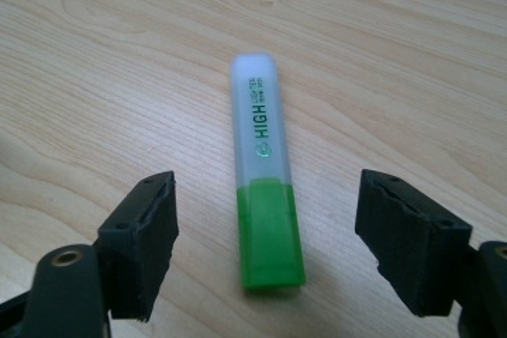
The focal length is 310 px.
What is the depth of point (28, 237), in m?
0.135
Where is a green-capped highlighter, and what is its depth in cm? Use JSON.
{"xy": [268, 228], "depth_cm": 12.0}
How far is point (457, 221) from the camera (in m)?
0.066
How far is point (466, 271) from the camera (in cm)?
6.5
